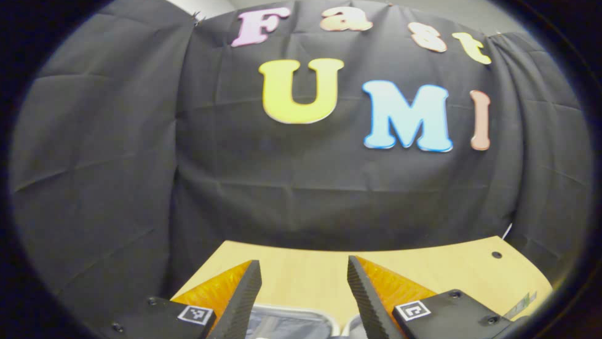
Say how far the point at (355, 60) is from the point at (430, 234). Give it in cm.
101.5
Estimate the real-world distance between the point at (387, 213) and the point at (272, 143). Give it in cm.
64.1
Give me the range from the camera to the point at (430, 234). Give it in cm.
80.5
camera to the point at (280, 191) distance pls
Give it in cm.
90.8
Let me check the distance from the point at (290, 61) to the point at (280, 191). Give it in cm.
68.2
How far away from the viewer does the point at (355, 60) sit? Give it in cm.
71.5
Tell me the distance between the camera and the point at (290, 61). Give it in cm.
76.4
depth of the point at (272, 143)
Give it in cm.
86.6
